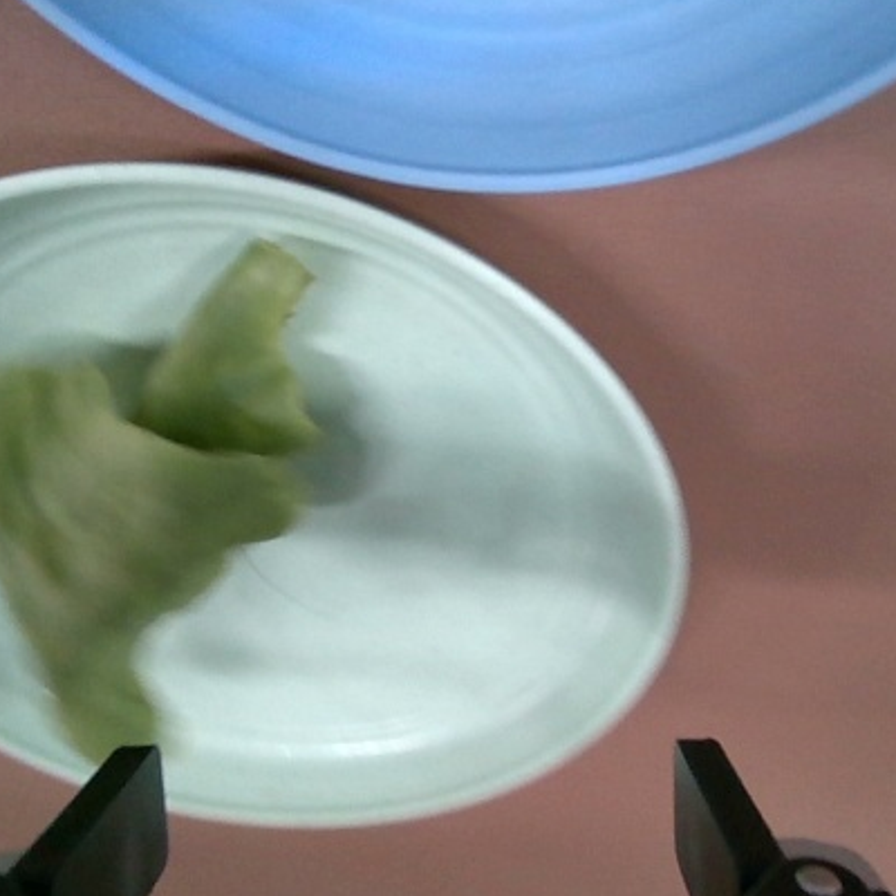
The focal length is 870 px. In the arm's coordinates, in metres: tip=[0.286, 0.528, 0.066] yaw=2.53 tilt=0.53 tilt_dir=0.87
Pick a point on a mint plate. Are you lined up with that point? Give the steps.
Mint plate: pixel (500, 635)
Spot straight below the gripper: (445, 538)
Gap right in the image ≈ 0.014 m
Gap up in the image ≈ -0.028 m
Image right, in the arm's axes = (cos(yaw), sin(yaw)) = (cos(2.53), sin(2.53)) = (-0.819, 0.574)
Image up, in the arm's axes = (-sin(yaw), cos(yaw)) = (-0.574, -0.819)
Move = gap right × image right + gap up × image up = 0.014 × (-0.819, 0.574) + (-0.028) × (-0.574, -0.819) = (0.005, 0.031) m
Target = tip + move = (0.286, 0.528) + (0.005, 0.031) = (0.291, 0.559) m
Distance to move = √(0.005² + 0.031²) = 0.031 m
Lined up (within 0.02 m)? 0.031 ≥ 0.02, so no
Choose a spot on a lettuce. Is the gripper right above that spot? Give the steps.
Lettuce: pixel (126, 493)
Spot straight below the gripper: (445, 538)
Gap right in the image ≈ -0.064 m
Gap up in the image ≈ 0.030 m
Image right, in the arm's axes = (cos(yaw), sin(yaw)) = (cos(2.53), sin(2.53)) = (-0.819, 0.574)
Image up, in the arm's axes = (-sin(yaw), cos(yaw)) = (-0.574, -0.819)
Move = gap right × image right + gap up × image up = -0.064 × (-0.819, 0.574) + 0.030 × (-0.574, -0.819) = (0.035, -0.061) m
Target = tip + move = (0.286, 0.528) + (0.035, -0.061) = (0.321, 0.467) m
Distance to move = √(0.035² + (-0.061)²) = 0.070 m
Lined up (within 0.02 m)? 0.070 ≥ 0.02, so no
